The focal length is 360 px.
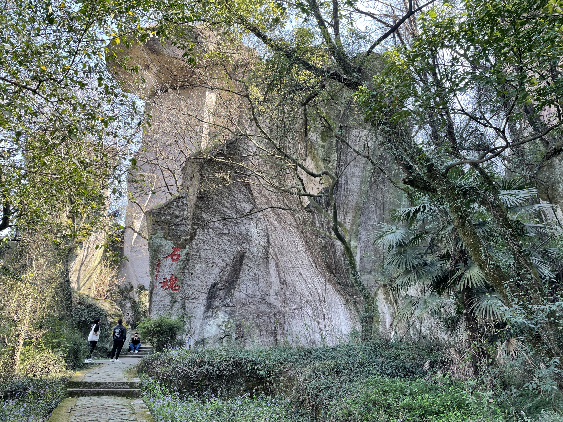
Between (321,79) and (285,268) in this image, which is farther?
(285,268)

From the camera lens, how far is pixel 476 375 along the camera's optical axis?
520cm

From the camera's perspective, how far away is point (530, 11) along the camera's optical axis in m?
4.00

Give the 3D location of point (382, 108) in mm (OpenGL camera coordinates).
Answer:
(1494, 1526, -5363)

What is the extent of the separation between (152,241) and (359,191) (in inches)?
253

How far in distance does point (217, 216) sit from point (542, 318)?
7857mm

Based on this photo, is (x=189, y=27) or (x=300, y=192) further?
(x=300, y=192)

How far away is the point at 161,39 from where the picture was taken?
4.84 meters

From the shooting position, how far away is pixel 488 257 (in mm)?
4426

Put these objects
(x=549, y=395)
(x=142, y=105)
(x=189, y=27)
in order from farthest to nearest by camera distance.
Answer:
(x=142, y=105) > (x=189, y=27) > (x=549, y=395)

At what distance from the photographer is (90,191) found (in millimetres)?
4926

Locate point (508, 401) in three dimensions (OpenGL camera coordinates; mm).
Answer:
(2529, -2126, -4031)

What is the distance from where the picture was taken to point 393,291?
7.46 meters

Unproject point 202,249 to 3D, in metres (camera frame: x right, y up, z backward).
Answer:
(-2.39, -1.17, -10.89)

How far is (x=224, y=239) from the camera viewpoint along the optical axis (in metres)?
11.1

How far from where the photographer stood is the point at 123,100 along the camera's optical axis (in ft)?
16.6

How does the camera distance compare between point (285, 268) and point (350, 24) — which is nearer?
point (350, 24)

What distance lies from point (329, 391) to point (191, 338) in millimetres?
5916

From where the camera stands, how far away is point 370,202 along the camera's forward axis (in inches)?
484

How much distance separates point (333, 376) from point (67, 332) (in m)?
7.01

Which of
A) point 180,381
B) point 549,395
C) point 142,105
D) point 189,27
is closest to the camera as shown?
point 549,395

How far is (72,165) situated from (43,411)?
135 inches

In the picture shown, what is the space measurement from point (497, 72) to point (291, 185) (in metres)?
4.21
